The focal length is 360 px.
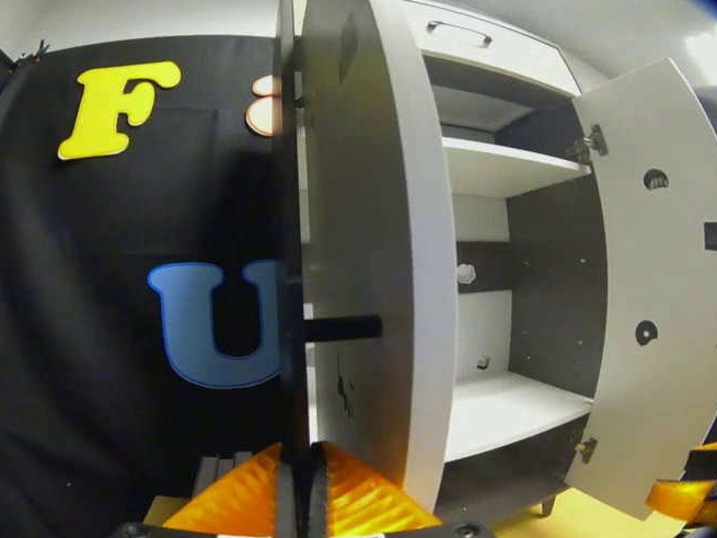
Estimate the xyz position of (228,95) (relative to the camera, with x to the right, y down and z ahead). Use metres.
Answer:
(-0.267, -0.438, 0.645)

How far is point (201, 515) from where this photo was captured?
0.221 feet

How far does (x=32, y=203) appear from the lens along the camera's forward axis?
1.556ft

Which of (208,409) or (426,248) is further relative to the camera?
(208,409)

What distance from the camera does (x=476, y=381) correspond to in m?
0.677

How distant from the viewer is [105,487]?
1.523 ft

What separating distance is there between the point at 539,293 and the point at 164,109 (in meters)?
0.879

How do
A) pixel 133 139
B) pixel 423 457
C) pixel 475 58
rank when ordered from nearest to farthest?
1. pixel 423 457
2. pixel 475 58
3. pixel 133 139

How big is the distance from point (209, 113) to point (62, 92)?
0.412 metres

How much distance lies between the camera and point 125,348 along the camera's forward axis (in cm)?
53.3

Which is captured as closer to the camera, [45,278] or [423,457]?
[423,457]

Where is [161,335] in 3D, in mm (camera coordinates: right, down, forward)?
(-361, 141, 564)

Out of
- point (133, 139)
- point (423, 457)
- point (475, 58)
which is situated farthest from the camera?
point (133, 139)

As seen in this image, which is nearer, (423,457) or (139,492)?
(423,457)

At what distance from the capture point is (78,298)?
1.658 feet

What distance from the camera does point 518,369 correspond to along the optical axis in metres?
0.672

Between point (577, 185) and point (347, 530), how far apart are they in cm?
62.1

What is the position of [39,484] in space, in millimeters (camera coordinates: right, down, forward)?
(-687, 562, 383)

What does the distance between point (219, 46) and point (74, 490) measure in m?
1.248

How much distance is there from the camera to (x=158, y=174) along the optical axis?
0.581 m

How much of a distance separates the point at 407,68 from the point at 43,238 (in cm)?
73.8

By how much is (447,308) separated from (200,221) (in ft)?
2.002

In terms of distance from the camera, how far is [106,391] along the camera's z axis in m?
0.503
